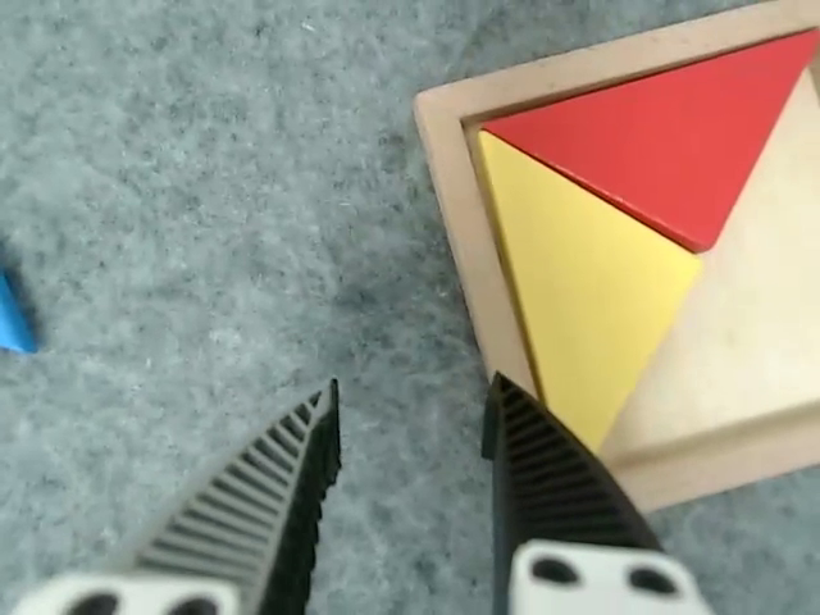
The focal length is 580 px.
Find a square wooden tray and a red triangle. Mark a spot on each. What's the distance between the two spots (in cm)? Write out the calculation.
Square wooden tray: pixel (675, 451), depth ≈ 14.6 cm
Red triangle: pixel (668, 144), depth ≈ 14.6 cm
Difference in the image plane ≈ 7.7 cm
Depth difference = 14.6 − 14.6 = 0.0 cm
Straight-line distance = √(difference in the image plane² + depth difference²) = √(7.7² + 0.0²) = 7.7 cm
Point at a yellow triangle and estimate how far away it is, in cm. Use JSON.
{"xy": [602, 282], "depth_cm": 14.3}
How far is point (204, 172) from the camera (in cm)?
15.0
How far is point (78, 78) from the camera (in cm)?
15.2
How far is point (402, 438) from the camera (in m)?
0.147
